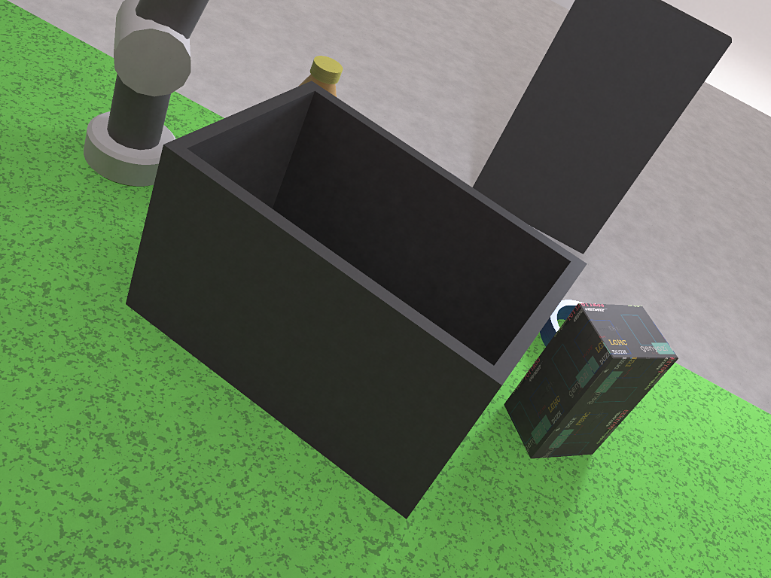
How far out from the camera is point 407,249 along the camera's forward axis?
76.7cm

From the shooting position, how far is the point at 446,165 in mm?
3017

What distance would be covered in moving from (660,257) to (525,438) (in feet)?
8.356

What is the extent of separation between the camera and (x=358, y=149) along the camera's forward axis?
744 millimetres

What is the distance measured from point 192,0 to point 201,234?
0.232 m

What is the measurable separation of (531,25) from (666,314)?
2279mm

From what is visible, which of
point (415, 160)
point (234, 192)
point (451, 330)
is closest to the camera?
point (234, 192)

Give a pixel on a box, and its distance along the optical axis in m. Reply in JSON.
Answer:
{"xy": [588, 379], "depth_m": 0.684}

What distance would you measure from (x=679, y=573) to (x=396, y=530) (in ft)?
0.880

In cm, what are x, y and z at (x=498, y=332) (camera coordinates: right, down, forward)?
(10.6, 4.0, 75.8)

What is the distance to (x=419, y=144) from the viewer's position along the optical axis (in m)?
3.054

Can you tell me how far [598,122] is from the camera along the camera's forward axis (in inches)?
103.95

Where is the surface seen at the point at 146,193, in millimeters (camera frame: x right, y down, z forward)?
(-240, -96, 816)

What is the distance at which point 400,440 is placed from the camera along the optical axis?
61.3 centimetres

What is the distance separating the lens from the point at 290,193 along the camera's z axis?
0.805m

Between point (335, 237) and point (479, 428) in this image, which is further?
point (335, 237)

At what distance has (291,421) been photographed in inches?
26.12

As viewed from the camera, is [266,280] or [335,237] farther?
[335,237]
